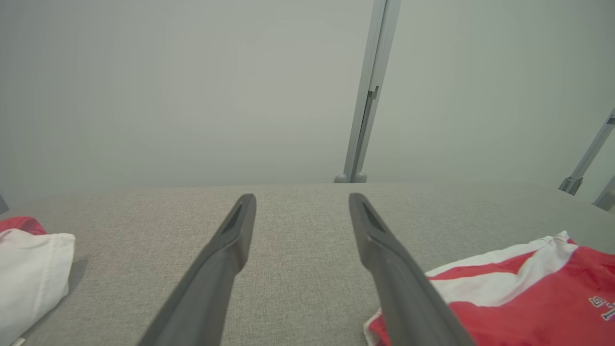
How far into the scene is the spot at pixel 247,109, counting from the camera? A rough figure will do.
about 60 cm

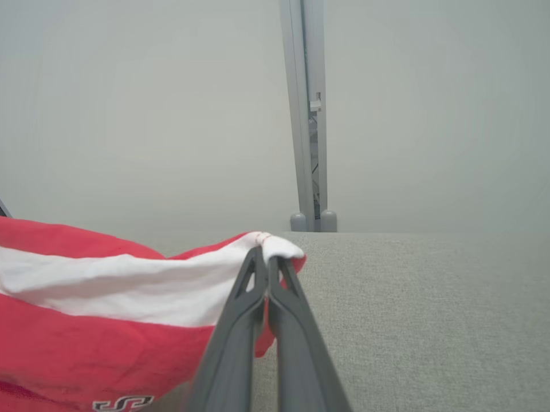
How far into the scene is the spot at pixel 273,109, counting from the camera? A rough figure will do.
about 60 cm

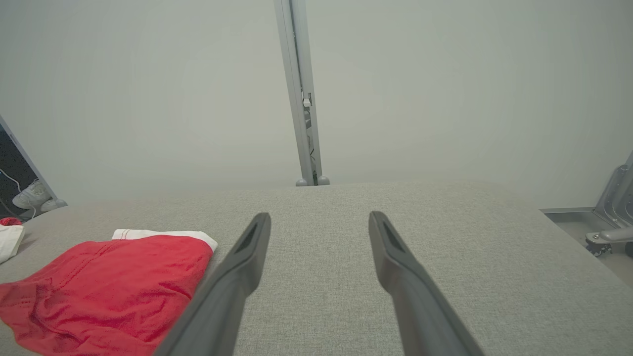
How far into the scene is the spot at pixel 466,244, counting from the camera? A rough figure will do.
about 31 cm

